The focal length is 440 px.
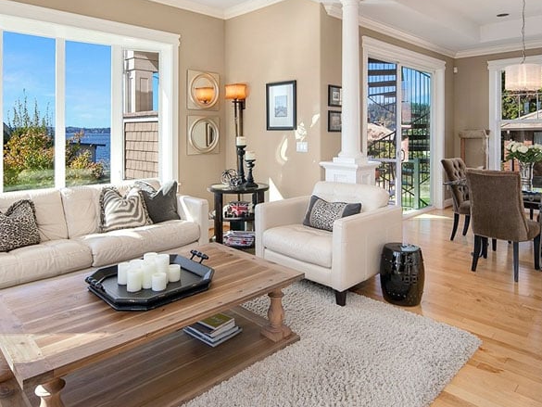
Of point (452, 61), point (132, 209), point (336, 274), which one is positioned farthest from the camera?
point (452, 61)

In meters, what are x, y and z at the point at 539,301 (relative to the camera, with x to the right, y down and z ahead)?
(1.99, 0.73, 3.25)

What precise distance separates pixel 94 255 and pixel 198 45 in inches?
123

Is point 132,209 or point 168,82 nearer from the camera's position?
point 132,209

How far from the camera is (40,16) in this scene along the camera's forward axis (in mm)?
4059

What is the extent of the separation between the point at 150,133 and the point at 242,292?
11.4ft

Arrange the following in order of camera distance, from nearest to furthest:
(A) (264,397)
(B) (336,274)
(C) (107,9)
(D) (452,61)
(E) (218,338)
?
(A) (264,397)
(E) (218,338)
(B) (336,274)
(C) (107,9)
(D) (452,61)

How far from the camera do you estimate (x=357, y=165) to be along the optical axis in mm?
4509

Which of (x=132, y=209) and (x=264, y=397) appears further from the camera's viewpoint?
(x=132, y=209)

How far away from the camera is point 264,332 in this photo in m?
2.59

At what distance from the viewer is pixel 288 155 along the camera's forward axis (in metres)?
5.11

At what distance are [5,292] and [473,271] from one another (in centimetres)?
364

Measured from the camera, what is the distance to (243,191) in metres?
4.36

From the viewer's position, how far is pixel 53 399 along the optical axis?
5.43 feet

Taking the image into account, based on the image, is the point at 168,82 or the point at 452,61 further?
the point at 452,61

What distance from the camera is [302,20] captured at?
4.81 metres

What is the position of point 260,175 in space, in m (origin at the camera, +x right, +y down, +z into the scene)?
(-0.12, -0.34, 5.42)

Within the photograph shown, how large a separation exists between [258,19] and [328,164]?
195 centimetres

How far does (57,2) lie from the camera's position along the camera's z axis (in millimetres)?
4193

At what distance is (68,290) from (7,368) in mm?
430

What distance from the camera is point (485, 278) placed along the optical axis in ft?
12.5

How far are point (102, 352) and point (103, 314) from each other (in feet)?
1.08

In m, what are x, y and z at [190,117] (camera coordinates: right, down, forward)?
(-0.96, -1.03, 5.34)
